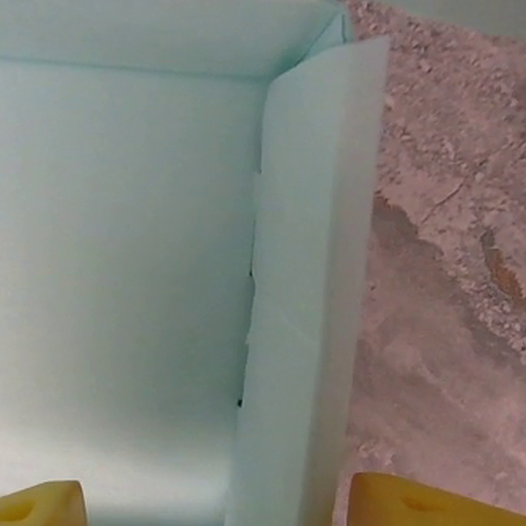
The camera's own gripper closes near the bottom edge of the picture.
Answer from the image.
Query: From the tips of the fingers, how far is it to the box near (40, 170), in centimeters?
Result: Around 6.8 cm.
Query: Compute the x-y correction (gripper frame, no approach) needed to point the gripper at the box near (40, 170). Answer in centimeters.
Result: Left: 3.3 cm and up: 4.0 cm.
